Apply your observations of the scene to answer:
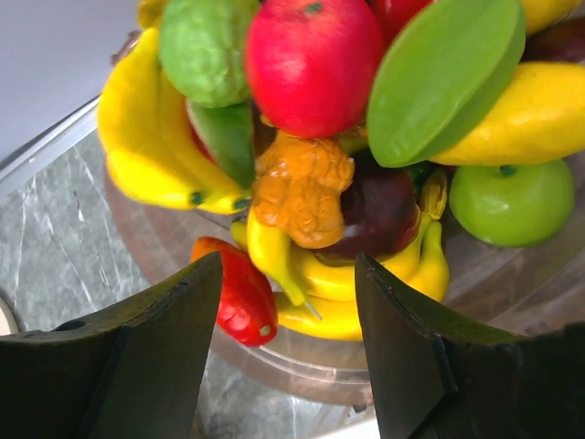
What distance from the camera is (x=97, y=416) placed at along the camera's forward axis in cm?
6.4

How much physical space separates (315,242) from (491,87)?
0.117 meters

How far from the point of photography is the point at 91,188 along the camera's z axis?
465 millimetres

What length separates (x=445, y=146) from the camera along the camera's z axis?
0.193 metres

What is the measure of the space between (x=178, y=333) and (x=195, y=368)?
0.022 m

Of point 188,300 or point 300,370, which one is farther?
point 300,370

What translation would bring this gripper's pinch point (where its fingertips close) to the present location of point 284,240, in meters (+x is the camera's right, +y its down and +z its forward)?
(-0.005, -0.002, 0.109)

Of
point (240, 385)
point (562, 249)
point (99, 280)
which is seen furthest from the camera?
point (99, 280)

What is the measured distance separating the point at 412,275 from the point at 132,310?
230mm

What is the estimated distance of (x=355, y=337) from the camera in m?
0.282

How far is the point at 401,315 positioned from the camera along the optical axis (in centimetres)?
8.3

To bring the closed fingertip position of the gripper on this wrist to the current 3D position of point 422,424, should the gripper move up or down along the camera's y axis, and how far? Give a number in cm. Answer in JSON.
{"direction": "down", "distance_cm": 2.3}

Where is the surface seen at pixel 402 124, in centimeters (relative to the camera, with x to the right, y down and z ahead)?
(5.2, -4.7, 18.2)

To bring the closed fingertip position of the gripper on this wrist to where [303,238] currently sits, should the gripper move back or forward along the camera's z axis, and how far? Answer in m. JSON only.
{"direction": "forward", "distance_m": 0.050}

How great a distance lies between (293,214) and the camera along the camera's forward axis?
0.205 m

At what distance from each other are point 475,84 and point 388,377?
0.453ft

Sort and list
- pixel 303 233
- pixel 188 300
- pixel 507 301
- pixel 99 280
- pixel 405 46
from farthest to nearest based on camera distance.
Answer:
pixel 99 280
pixel 507 301
pixel 303 233
pixel 405 46
pixel 188 300

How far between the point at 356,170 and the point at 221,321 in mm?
136

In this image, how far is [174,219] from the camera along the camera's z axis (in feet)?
1.107

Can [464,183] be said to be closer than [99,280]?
Yes

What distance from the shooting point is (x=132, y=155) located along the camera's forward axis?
21.6cm

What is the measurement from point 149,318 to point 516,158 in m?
0.203

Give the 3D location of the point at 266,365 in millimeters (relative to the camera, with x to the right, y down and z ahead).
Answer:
(-25, 113, 273)

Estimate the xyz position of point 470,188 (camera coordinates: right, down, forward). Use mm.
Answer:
(118, -20, 247)

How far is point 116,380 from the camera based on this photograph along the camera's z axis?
0.217ft

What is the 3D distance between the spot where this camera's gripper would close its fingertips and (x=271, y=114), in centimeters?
9.0

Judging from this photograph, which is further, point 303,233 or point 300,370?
point 300,370
